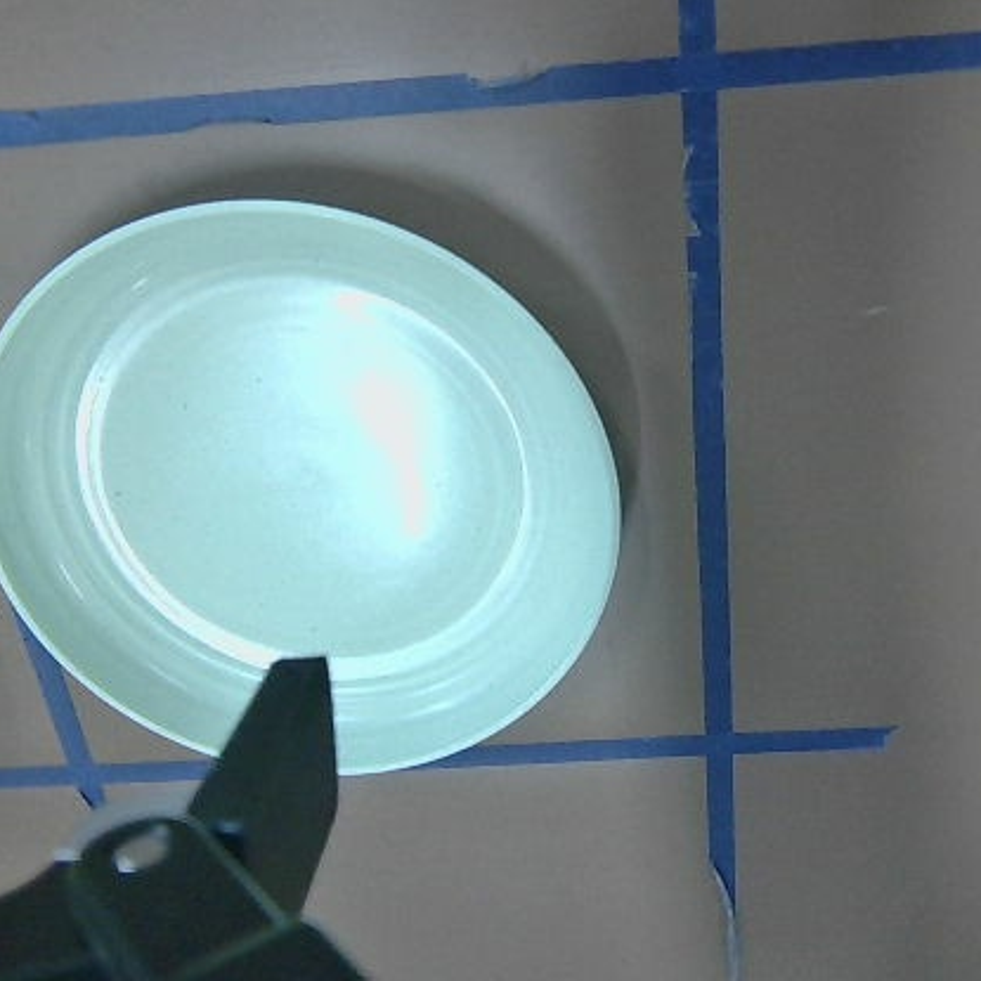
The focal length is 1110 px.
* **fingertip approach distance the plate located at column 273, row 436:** 18.5 cm
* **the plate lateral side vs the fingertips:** Left
